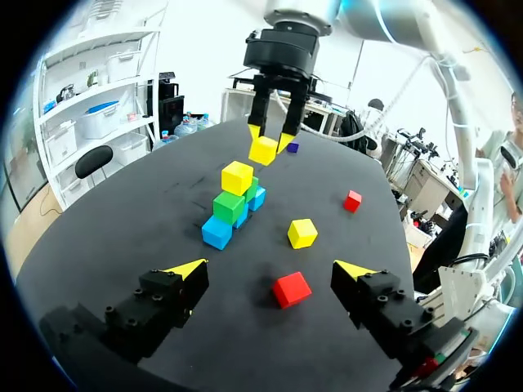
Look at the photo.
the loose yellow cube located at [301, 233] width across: 4 centimetres
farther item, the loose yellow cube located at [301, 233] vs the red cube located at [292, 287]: The loose yellow cube
